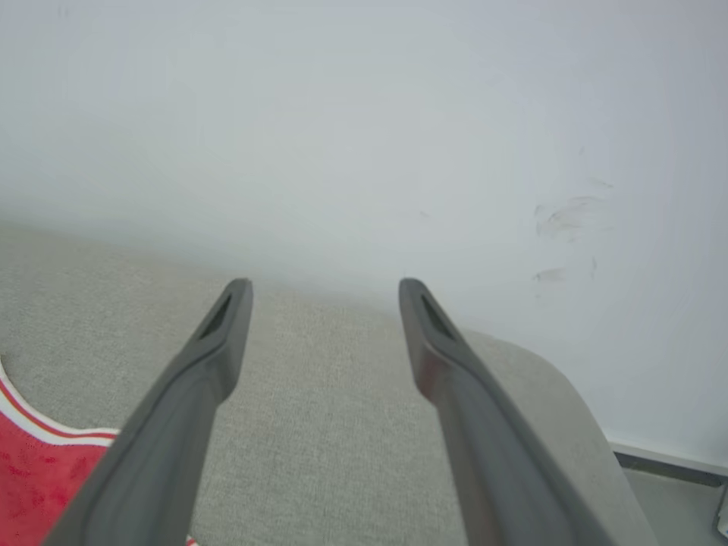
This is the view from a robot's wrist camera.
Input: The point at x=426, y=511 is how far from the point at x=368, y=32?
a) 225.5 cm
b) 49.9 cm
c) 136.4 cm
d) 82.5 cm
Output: b
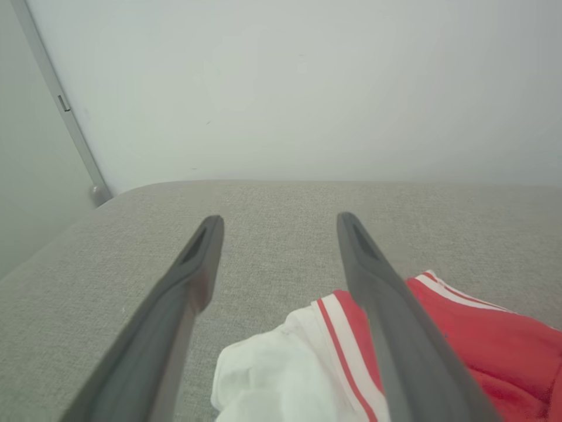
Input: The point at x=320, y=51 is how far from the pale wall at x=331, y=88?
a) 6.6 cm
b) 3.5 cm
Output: a
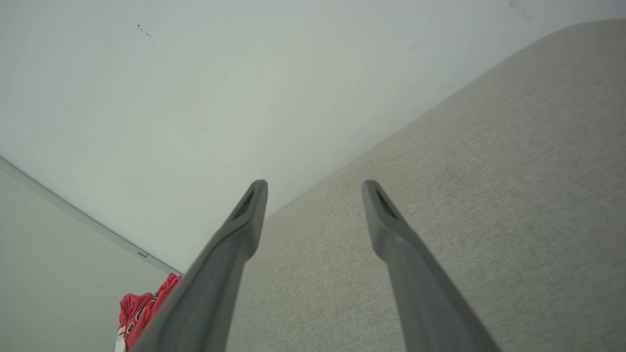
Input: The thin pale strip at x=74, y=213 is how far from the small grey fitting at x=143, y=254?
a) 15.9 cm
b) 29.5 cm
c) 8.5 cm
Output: b
